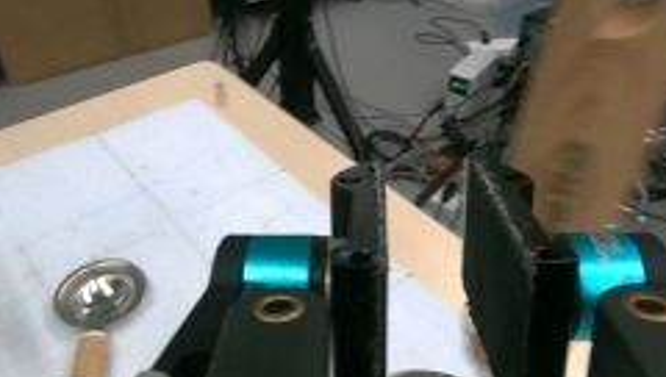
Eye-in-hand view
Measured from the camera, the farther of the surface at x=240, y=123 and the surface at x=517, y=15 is the surface at x=517, y=15.
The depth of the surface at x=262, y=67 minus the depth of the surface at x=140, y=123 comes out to 1.0 m.
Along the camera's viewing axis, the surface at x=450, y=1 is 2.7 m out.
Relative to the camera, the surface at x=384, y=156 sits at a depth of 1.7 m.
